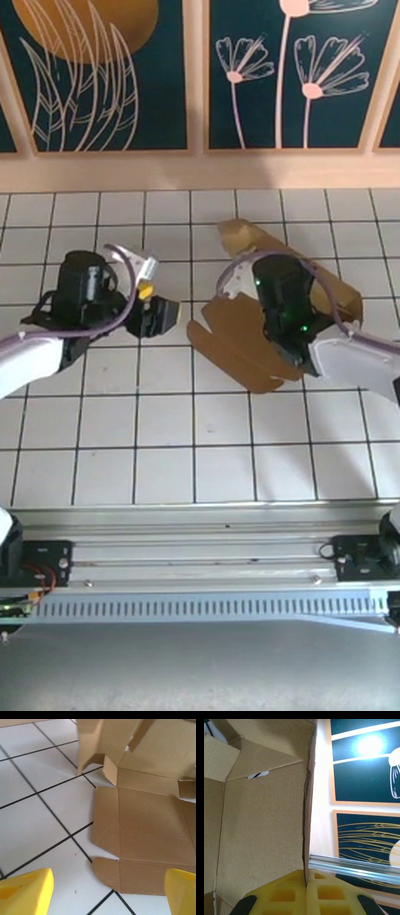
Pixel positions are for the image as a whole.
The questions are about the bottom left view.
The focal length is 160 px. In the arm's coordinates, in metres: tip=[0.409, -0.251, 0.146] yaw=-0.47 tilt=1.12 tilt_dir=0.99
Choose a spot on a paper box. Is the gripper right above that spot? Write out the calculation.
Paper box: pixel (152, 829)
Spot straight below the gripper: (82, 908)
Offset right in the picture ≈ 0.113 m
Offset up in the picture ≈ 0.129 m
Picture right, in the arm's axes = (cos(yaw), sin(yaw)) = (cos(-0.47), sin(-0.47)) = (0.892, -0.453)
Picture up, in the arm's axes = (-sin(yaw), cos(yaw)) = (0.453, 0.892)
Move = offset right × picture right + offset up × picture up = 0.113 × (0.892, -0.453) + 0.129 × (0.453, 0.892) = (0.159, 0.064) m
Target = tip + move = (0.409, -0.251) + (0.159, 0.064) = (0.568, -0.187) m
Length of the move = √(0.159² + 0.064²) = 0.171 m
Lined up (within 0.02 m)? 0.171 ≥ 0.02, so no
